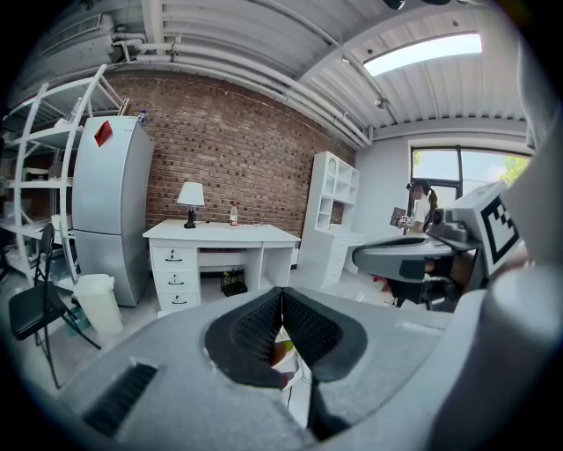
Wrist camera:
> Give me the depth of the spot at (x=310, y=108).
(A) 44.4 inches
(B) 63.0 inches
B
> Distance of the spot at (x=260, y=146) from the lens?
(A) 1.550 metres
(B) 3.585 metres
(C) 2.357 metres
A
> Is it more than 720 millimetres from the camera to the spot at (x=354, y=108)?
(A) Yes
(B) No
A
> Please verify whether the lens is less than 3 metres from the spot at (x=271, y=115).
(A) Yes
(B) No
A
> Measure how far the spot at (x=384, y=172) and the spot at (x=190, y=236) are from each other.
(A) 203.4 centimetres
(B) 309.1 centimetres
B
